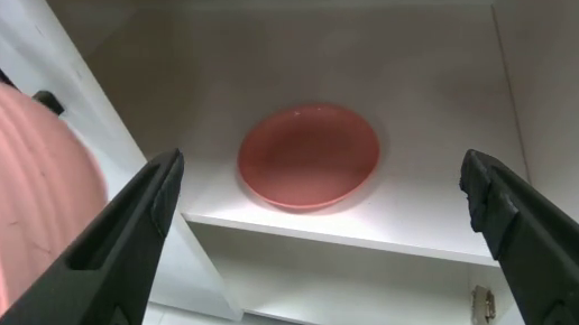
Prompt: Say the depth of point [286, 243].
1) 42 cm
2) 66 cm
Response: 2

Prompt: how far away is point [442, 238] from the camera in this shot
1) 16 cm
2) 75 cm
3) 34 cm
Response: 3

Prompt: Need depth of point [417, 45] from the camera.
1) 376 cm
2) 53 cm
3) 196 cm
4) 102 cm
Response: 2

